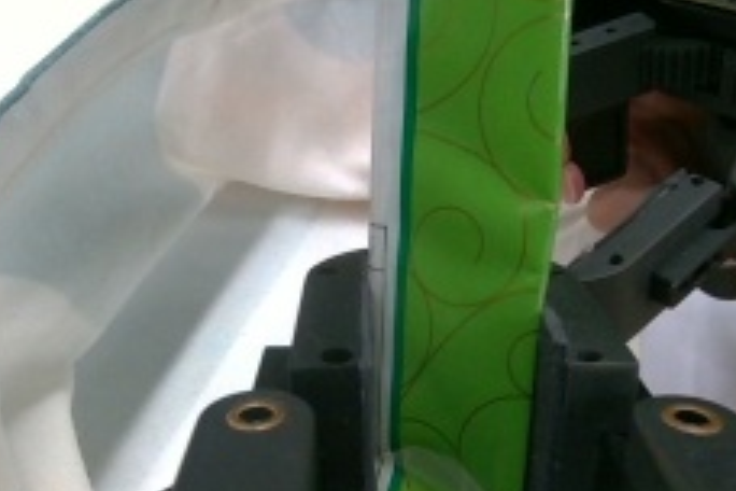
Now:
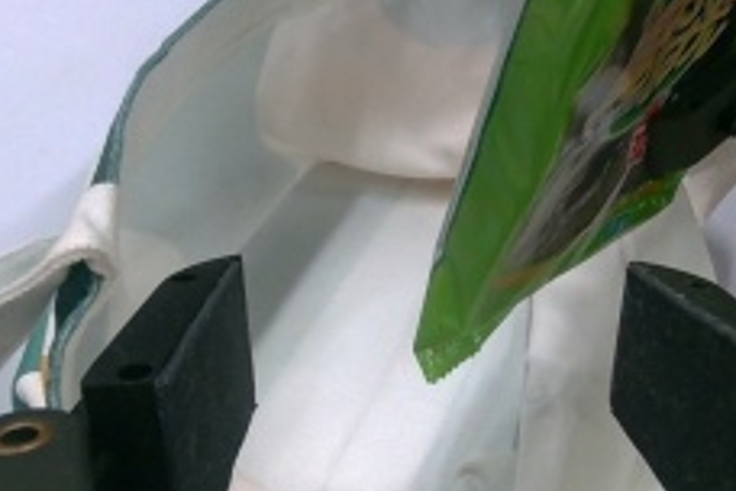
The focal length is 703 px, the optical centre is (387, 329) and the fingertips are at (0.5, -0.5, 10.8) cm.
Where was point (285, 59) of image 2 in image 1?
[186, 77]
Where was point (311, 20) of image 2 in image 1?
[212, 37]
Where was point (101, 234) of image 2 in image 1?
out of view
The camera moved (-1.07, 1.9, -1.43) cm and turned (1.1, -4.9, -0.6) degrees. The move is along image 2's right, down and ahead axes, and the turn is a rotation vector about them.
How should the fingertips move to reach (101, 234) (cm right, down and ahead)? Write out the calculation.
In image 1: out of view, so can't triangulate
Estimated depth ≈ 14.4 cm
Right of the camera = (x - centre x) · depth / focal length = (101 - 387) · 14.4 / 703 = -5.9 cm
Down from the camera = (y - centre y) · depth / focal length = (234 - 329) · 14.4 / 703 = -1.9 cm
Offset = (right, down, depth) - fingertips = (-5.9, -1.9, 14.4) - (0.5, -0.5, 10.8) = (-6.4, -1.4, 3.6) cm
Would the fingertips close on that exact spot? no
